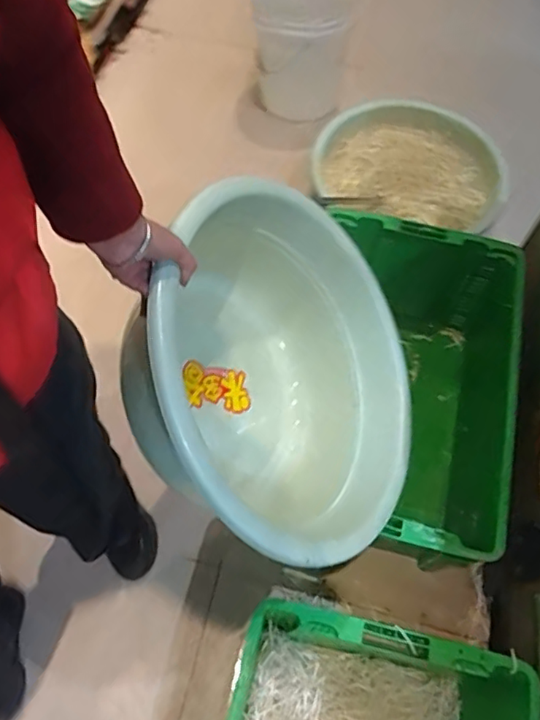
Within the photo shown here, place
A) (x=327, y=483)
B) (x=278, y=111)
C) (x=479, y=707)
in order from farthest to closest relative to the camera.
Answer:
1. (x=278, y=111)
2. (x=479, y=707)
3. (x=327, y=483)

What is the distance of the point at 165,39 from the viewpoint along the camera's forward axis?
204.6cm

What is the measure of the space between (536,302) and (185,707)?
1.057 metres

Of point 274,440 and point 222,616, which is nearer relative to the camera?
point 274,440

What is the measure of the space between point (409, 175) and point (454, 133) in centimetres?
20.0

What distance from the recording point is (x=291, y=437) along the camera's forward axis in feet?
3.060

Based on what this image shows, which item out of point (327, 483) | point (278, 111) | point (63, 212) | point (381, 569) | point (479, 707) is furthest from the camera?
point (278, 111)

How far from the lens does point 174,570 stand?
1202 millimetres

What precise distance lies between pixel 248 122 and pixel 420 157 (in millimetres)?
631

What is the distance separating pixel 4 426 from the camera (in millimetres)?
449

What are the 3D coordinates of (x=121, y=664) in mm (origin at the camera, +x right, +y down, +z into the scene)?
(-288, 590, 1119)

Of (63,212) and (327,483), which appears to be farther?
(327,483)

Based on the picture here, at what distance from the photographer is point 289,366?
98.5 centimetres

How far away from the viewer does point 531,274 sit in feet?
3.949

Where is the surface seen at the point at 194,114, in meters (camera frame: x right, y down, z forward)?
(-0.260, -0.844, 1.984)

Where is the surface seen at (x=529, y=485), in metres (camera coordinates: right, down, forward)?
(0.462, 0.223, 1.028)

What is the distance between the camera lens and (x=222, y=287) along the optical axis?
2.999ft

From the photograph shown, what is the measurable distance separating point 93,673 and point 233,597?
0.300 m

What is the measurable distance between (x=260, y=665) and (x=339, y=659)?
0.146 meters

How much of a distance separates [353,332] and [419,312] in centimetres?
48.9

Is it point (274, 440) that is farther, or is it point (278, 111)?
point (278, 111)

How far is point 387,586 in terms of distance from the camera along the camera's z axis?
1230 millimetres

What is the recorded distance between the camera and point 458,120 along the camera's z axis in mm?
1609
